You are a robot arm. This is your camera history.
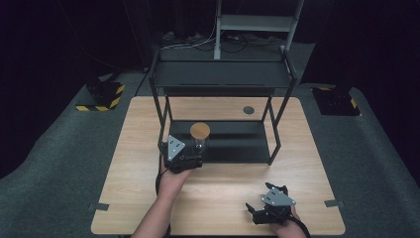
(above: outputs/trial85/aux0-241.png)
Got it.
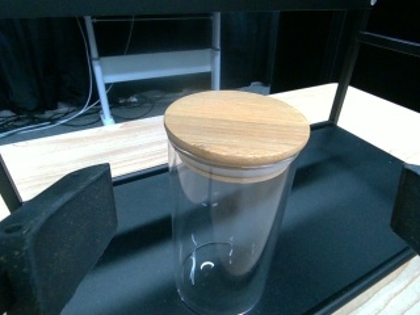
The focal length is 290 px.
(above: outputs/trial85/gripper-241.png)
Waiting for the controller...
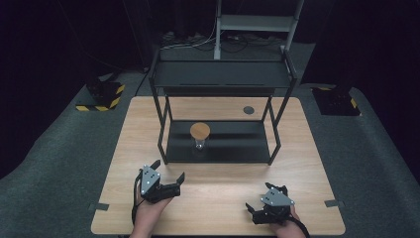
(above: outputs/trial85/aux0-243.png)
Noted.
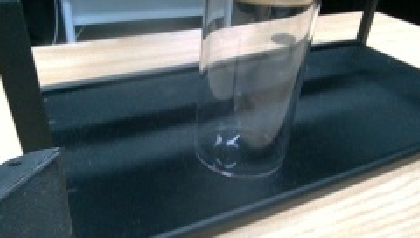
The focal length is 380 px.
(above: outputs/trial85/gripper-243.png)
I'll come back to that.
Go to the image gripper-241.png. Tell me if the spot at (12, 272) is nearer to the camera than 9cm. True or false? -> True.
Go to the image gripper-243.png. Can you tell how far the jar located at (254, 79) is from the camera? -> Around 21.0cm.
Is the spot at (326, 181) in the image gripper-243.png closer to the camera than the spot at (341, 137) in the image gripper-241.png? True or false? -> True.
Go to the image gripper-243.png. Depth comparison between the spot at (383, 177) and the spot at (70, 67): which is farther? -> The spot at (70, 67).
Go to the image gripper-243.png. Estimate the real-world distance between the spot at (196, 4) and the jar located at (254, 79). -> Around 188.8cm.
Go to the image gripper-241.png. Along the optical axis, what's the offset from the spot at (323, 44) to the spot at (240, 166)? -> Around -124.1cm.
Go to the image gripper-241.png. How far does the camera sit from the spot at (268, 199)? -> Around 12.8cm.
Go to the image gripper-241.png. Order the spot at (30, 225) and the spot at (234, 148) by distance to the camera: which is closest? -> The spot at (30, 225).
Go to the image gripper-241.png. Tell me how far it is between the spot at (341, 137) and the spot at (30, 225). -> Around 38.6cm.
